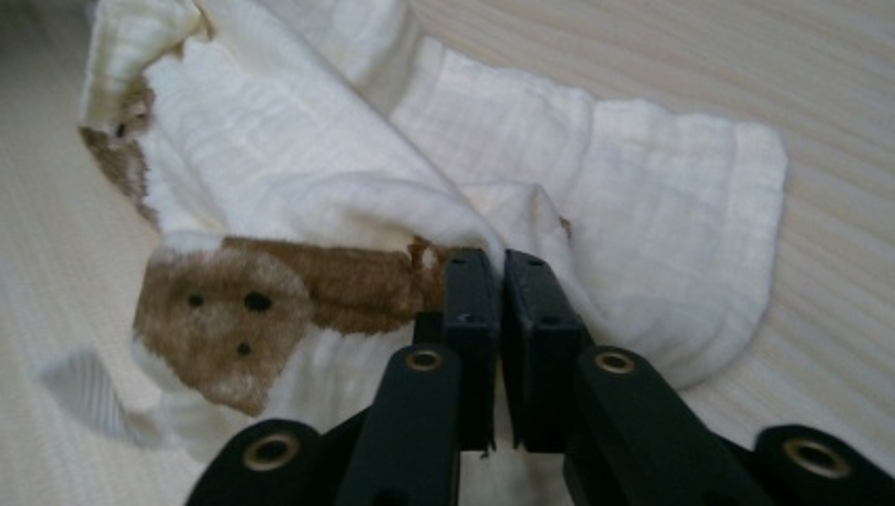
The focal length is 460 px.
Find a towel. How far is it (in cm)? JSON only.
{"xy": [307, 138], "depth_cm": 12.2}
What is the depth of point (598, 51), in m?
0.175
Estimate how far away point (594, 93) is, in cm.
16.5
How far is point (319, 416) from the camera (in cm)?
9.9
